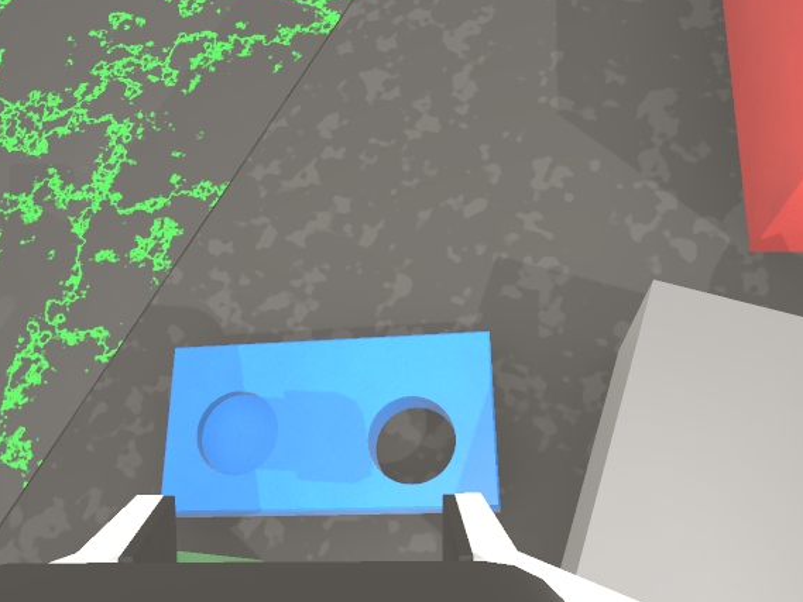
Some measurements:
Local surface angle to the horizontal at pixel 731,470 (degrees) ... 0
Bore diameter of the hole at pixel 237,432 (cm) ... 2.2
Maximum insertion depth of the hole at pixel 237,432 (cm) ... 0.4
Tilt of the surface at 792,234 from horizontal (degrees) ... 90
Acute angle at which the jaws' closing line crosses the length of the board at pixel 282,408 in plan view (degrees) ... 0
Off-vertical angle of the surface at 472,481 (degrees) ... 90
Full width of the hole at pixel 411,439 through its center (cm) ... 2.2
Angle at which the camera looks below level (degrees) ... 68
